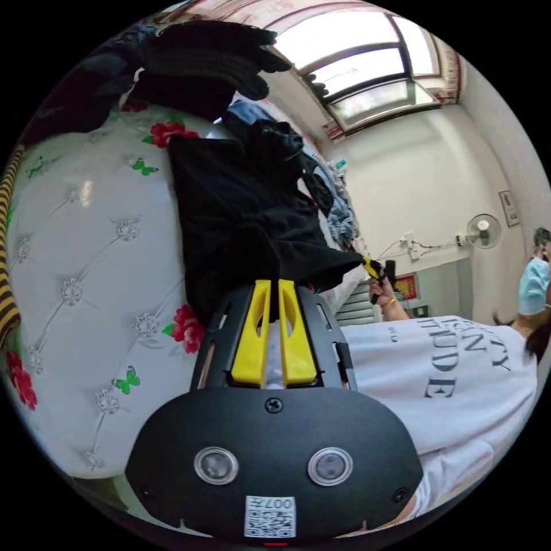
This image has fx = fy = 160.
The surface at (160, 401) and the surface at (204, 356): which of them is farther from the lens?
The surface at (160, 401) is more distant.
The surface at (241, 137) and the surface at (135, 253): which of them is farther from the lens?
The surface at (241, 137) is more distant.
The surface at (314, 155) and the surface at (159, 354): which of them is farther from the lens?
The surface at (314, 155) is more distant.
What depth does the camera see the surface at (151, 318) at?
Roughly 6.5 in.
